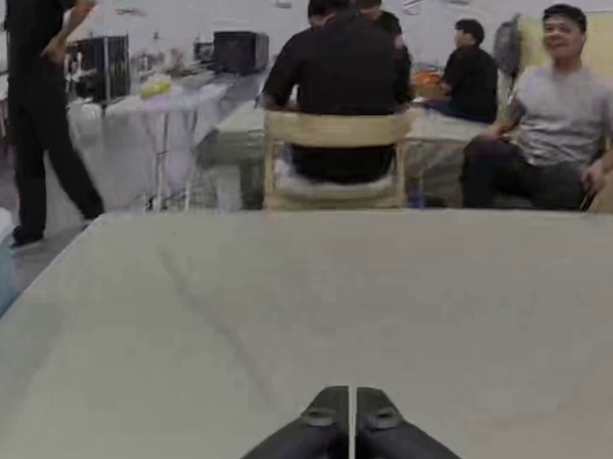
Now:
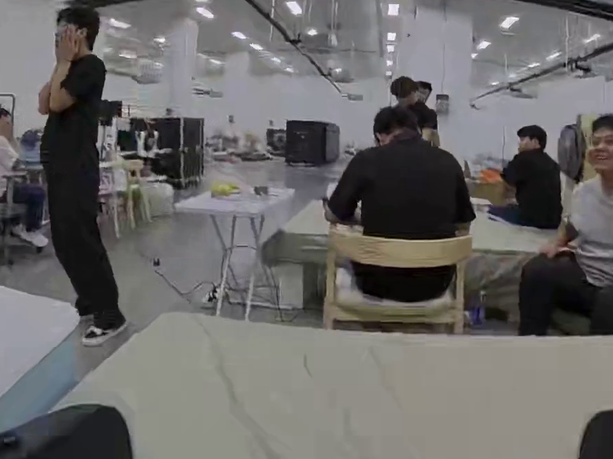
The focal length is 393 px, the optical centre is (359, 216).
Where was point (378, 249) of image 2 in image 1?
[317, 129]
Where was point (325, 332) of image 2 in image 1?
[266, 213]
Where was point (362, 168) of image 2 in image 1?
[298, 50]
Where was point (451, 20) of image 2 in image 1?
out of view
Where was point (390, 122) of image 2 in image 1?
[325, 5]
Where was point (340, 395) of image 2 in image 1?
[288, 265]
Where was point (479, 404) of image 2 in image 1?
[430, 267]
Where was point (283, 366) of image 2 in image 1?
[227, 244]
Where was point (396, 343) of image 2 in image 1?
[340, 216]
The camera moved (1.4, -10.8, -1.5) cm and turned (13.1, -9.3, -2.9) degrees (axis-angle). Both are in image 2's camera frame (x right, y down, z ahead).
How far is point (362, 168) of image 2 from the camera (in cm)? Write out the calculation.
Same point in image 1: (298, 50)
Lens distortion: too large to triangulate
Estimated depth ~ 147.3 cm
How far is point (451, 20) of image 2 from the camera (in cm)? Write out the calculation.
Same point in image 1: out of view, so can't triangulate
Estimated depth ~ 612.2 cm
